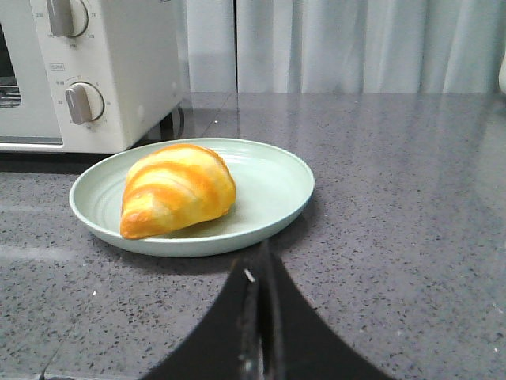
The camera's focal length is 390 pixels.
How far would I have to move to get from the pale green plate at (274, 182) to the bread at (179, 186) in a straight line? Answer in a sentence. The bread at (179, 186) lies at a distance from the pale green plate at (274, 182) of about 129 mm.
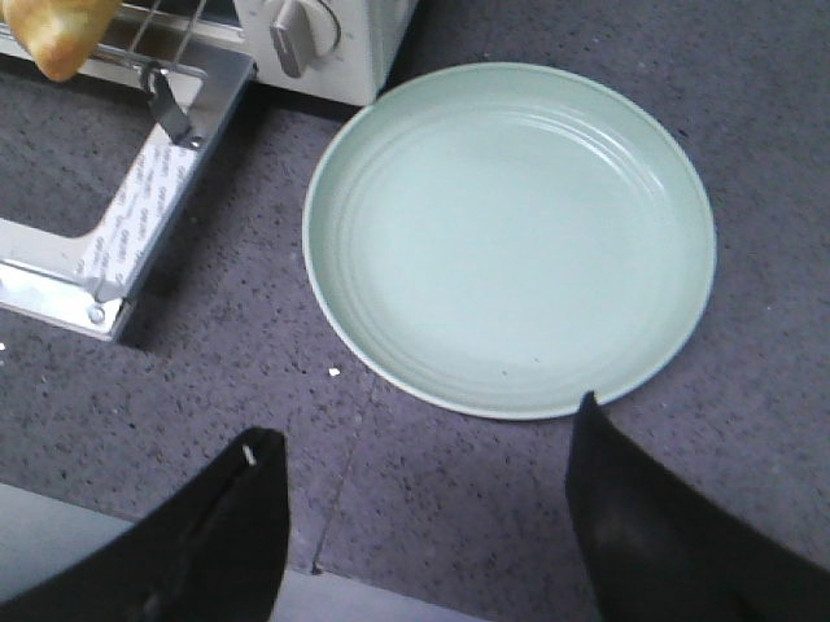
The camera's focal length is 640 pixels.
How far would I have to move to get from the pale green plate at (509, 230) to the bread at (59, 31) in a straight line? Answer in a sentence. The bread at (59, 31) lies at a distance from the pale green plate at (509, 230) of about 224 mm.
